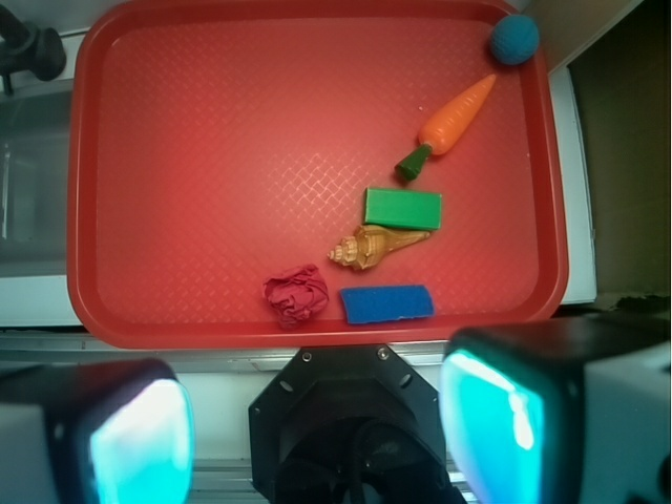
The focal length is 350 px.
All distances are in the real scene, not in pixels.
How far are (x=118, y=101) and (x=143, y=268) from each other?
5.87 inches

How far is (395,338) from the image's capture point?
273mm

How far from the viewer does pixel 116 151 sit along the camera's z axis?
0.288 metres

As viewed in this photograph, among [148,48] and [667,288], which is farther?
[148,48]

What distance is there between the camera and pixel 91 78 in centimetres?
28.6

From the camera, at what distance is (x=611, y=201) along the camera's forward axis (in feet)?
0.908

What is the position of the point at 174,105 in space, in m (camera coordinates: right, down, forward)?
(-0.124, -0.131, 0.292)

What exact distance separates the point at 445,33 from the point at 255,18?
0.172 m

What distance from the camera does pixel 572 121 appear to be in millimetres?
304

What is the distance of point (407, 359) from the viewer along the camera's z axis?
283mm

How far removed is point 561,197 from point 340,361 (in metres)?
0.225

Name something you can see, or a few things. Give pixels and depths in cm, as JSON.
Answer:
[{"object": "tan spiral seashell", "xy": [373, 250], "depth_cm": 26.8}, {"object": "red plastic tray", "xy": [210, 158], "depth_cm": 28.9}, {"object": "flat blue rectangular sponge", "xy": [386, 305], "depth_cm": 27.3}, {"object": "small teal-blue knitted ball", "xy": [516, 39], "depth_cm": 26.4}, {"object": "green stem", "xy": [413, 163], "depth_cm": 27.0}, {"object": "green rectangular block", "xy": [403, 207], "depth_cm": 27.3}]

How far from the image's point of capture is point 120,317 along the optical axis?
0.915 ft

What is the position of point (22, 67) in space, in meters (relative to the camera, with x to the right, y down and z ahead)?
(-0.269, -0.172, 0.280)

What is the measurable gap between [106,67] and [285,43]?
16.1cm

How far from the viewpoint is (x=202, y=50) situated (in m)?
0.295
